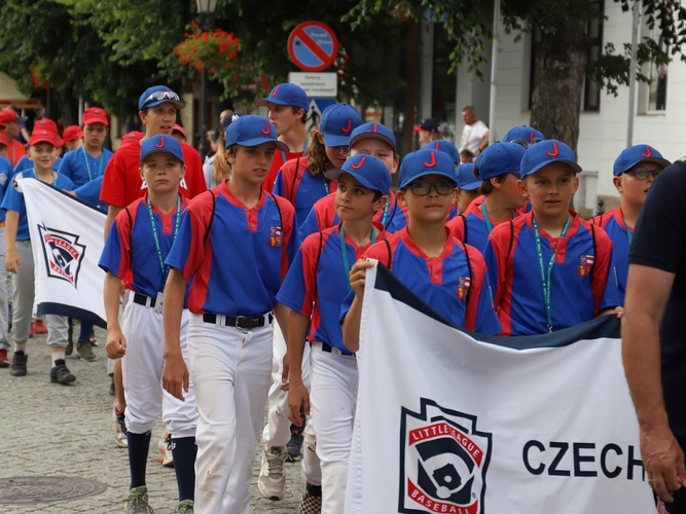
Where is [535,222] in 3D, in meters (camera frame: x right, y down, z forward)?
(0.89, -0.16, 8.91)

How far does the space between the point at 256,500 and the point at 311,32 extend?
14.9m

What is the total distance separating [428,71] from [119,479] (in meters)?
31.8

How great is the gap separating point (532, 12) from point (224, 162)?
11080 mm

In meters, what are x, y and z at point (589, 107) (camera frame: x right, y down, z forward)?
(4.61, -2.79, 35.91)

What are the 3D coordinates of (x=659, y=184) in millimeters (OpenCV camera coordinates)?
(942, -216, 5718)

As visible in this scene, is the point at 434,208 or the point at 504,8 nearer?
the point at 434,208

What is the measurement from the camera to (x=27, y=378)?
54.9 ft

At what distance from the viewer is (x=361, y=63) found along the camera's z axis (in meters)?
37.5

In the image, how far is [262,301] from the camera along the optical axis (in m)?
9.17

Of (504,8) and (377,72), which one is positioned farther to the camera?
(377,72)

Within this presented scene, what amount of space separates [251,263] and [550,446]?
215 centimetres

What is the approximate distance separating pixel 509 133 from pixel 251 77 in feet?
66.0

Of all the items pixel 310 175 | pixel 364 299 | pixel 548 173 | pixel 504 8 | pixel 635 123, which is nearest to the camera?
pixel 364 299

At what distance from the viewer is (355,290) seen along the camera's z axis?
7.74m

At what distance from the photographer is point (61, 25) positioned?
49.9 meters

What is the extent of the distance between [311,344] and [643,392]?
11.8 feet

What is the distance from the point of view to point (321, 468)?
29.5ft

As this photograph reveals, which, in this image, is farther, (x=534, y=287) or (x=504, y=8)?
(x=504, y=8)

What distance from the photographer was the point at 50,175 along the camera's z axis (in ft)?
56.7

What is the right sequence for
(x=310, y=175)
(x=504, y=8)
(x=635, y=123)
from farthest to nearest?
(x=635, y=123) > (x=504, y=8) > (x=310, y=175)

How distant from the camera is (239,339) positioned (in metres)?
9.07

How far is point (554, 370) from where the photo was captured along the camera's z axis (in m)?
7.69
